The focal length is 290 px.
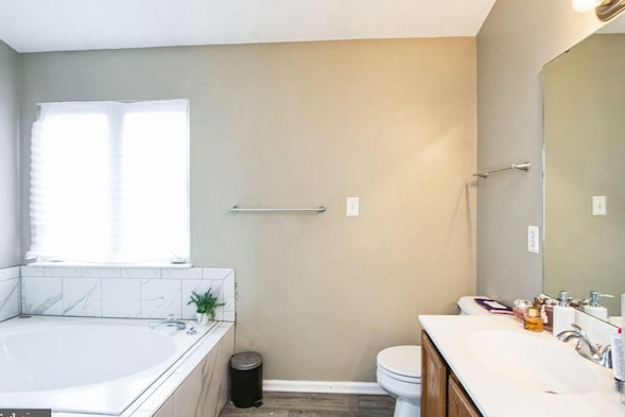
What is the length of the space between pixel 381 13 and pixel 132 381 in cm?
246

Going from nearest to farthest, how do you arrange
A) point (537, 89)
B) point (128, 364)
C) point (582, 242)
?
point (582, 242)
point (537, 89)
point (128, 364)

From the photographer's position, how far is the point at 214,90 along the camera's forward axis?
212 centimetres

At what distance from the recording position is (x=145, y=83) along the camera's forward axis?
2.17 meters

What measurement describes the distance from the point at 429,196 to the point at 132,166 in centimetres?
217

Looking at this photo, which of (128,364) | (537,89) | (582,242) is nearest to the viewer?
(582,242)

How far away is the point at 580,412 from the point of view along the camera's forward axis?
70 centimetres

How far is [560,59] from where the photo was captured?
116cm

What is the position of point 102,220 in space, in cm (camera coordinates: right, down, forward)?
(-157, 9, 216)

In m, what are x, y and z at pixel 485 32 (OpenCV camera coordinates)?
(1.12, -1.14, 1.82)

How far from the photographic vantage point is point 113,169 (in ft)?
7.05

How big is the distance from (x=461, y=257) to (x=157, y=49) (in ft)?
8.80

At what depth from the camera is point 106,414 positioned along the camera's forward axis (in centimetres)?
116

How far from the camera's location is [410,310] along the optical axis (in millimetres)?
2013

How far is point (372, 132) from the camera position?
202 centimetres

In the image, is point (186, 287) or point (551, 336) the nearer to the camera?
point (551, 336)

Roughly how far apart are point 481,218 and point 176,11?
94.3 inches

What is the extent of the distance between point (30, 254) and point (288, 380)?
2.17 m

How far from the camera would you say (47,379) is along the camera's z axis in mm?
1856

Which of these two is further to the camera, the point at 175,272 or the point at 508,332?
the point at 175,272

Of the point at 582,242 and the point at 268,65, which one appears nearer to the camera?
the point at 582,242

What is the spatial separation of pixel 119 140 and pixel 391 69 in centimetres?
205

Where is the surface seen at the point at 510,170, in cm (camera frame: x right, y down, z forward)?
(107, -21, 153)
